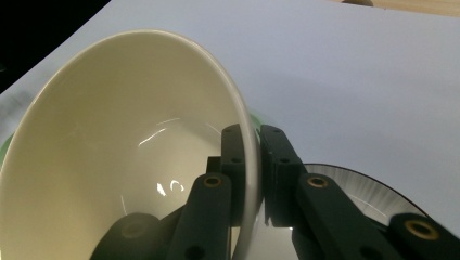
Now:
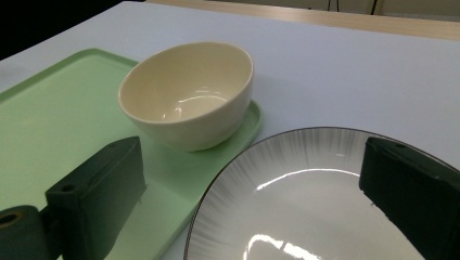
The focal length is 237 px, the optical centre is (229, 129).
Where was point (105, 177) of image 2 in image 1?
on the gripper
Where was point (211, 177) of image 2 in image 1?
hidden
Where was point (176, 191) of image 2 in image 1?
hidden
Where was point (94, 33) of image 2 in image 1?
[115, 22]
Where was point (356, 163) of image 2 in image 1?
hidden
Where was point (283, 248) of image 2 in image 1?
out of view
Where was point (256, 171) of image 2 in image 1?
hidden
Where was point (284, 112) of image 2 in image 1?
[290, 128]
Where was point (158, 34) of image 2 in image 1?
[173, 22]
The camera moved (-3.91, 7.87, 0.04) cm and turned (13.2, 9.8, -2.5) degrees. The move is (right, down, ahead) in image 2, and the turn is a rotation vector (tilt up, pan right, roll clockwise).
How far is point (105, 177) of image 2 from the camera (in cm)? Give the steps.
Match in image 1: it moves with the camera, so can't triangulate
Estimated depth ~ 6.7 cm
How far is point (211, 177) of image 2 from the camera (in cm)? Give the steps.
Match in image 1: hidden, so can't triangulate
Estimated depth ~ 20.6 cm
